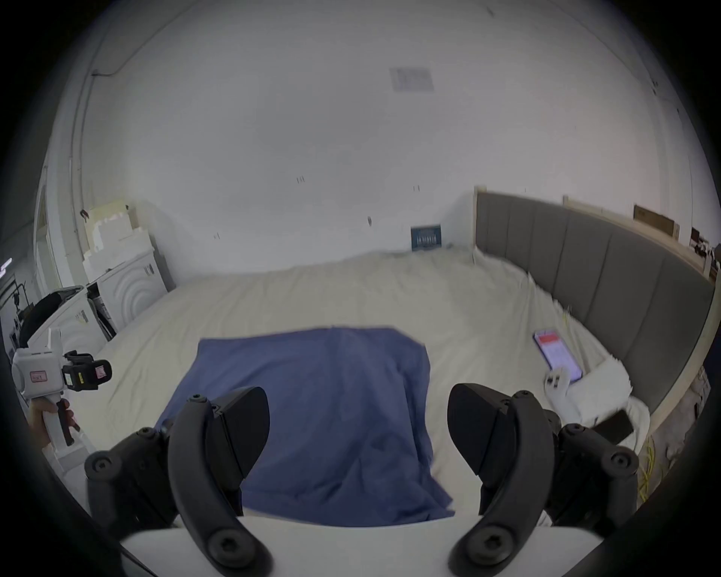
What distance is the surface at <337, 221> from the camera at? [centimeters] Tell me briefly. Its depth is about 111.6 centimetres.
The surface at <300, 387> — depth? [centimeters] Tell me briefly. 41.0 centimetres, roughly.
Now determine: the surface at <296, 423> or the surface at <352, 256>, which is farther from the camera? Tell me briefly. The surface at <352, 256> is the farther one.
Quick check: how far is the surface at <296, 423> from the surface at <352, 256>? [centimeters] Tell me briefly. 97.3 centimetres
